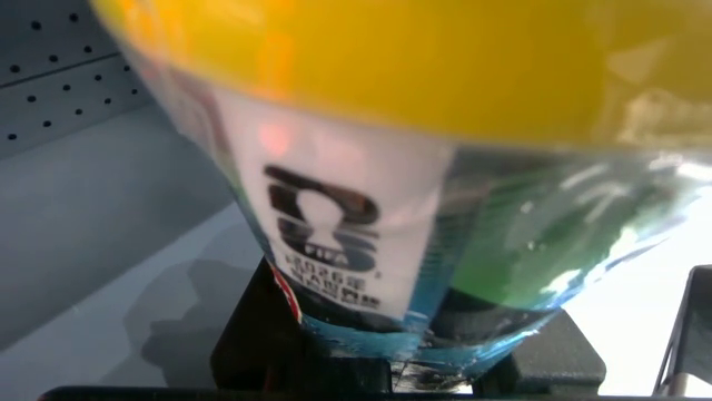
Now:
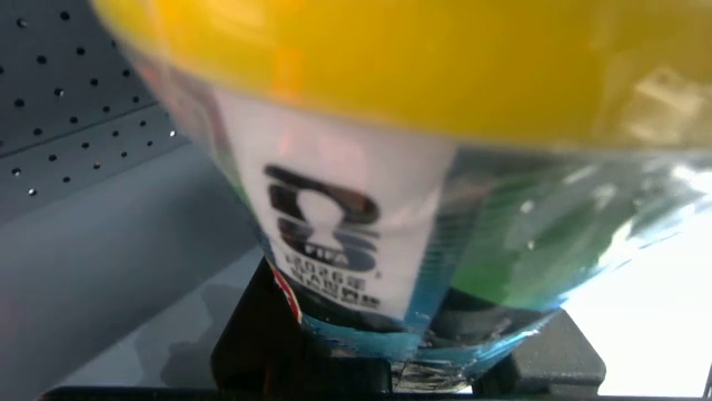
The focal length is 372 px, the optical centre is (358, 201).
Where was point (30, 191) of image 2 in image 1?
out of view
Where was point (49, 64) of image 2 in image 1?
out of view
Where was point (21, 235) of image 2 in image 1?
out of view
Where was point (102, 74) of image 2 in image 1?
[43, 14]
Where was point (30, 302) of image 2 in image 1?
out of view
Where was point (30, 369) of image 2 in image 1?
out of view
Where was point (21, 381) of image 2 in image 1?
out of view
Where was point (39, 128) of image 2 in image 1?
out of view
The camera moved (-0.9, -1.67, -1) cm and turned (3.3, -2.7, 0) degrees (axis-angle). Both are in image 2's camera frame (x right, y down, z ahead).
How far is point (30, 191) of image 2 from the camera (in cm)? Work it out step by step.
In image 1: out of view, so can't triangulate
Depth ≈ 29.7 cm
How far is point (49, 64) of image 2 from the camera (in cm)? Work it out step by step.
In image 1: out of view, so can't triangulate
Depth ≈ 26.3 cm
